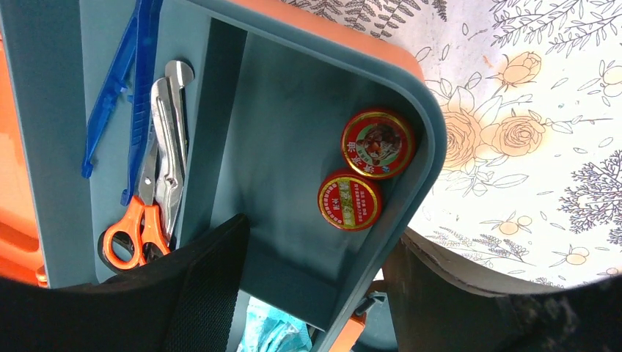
(1) What's the distance from my viewpoint to the pale teal packet @ (271, 334)? Tell me briefly.
Solution: Somewhere near 6.5 in.
(2) How much distance separates the camera from pixel (141, 241)? Answer in a sentence.
Solution: Pixel (141, 241) sits about 6.5 in away.
(3) The pale teal packet @ (271, 334) to pixel (248, 116), how far? Answer in a sentence.
Solution: I get 4.4 in.
(4) What depth would a depth sensor at the camera report for pixel (416, 299)? Tell me briefly.
Solution: Depth: 3.5 in.
(5) Which has more distance from the camera: pixel (370, 226) or pixel (552, 111)? Answer in a sentence.
Solution: The farther one is pixel (552, 111).
(6) Pixel (213, 27) is how far from the camera? Tell me briefly.
Solution: Depth: 4.1 in.
(7) What's the distance from my viewpoint to pixel (178, 190)? Tell me briefly.
Solution: Roughly 5.8 in.
(8) camera to pixel (248, 116) distance pls
Tell me briefly.
Solution: Depth: 5.3 in.
